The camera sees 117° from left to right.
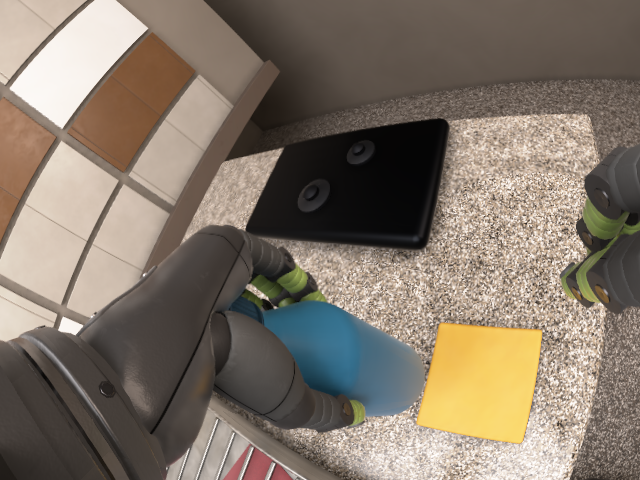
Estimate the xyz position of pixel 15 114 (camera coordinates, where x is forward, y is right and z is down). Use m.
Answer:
(0.550, -0.887, -0.366)

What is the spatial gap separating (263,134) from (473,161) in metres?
2.555

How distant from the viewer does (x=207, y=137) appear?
42.89 inches

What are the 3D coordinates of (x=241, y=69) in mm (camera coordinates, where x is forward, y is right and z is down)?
(1182, -337, -732)

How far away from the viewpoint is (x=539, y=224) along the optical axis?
1.108ft

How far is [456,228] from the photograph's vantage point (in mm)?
411

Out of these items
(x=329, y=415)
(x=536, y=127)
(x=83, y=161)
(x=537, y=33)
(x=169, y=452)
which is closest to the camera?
(x=169, y=452)

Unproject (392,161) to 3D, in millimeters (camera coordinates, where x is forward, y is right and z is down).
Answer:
(492, 118, -128)

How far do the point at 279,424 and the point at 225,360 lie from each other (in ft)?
0.135

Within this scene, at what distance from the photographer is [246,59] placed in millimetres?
1194

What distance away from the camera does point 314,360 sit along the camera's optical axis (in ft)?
0.464

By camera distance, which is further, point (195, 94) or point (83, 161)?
point (195, 94)

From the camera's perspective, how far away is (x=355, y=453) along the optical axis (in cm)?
33.7

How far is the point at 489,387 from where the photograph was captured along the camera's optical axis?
0.283 metres

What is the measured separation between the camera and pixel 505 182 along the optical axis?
0.393 m

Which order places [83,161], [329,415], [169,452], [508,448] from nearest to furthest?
[169,452], [329,415], [508,448], [83,161]

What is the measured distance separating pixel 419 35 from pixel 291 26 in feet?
2.499

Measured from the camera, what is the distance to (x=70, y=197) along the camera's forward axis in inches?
28.74

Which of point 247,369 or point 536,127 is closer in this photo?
point 247,369

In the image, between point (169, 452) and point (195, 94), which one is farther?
point (195, 94)

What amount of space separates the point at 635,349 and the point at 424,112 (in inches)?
62.93

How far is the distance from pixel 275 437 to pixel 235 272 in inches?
16.30
